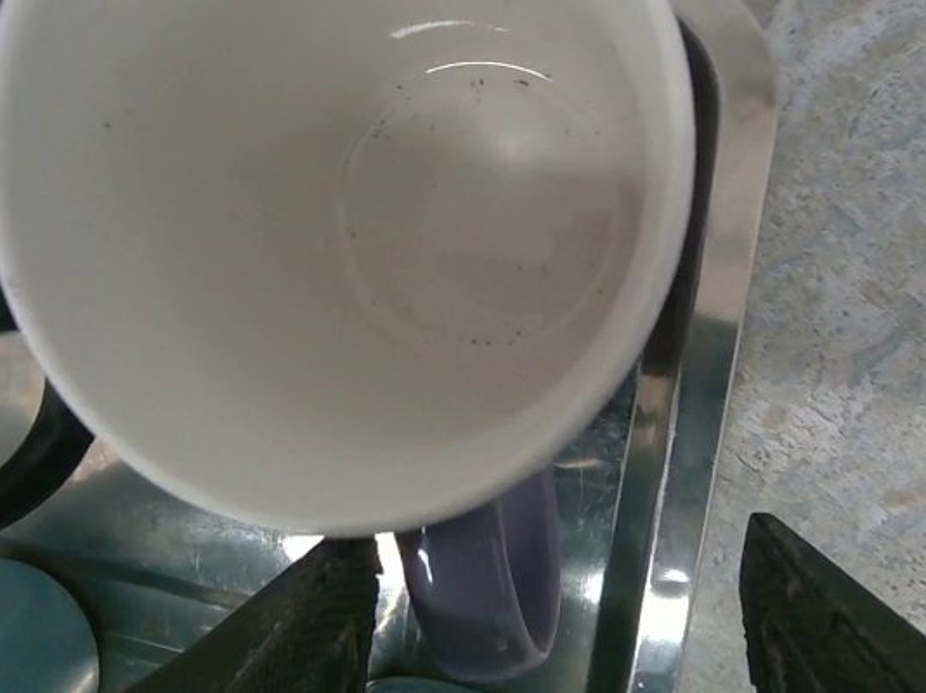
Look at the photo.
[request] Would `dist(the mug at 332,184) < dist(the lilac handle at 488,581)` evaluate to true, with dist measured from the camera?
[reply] No
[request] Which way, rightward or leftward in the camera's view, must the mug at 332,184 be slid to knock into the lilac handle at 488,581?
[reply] Rightward
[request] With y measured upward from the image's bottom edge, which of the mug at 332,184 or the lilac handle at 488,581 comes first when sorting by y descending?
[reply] The mug
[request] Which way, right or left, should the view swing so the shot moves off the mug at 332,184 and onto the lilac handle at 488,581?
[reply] Right
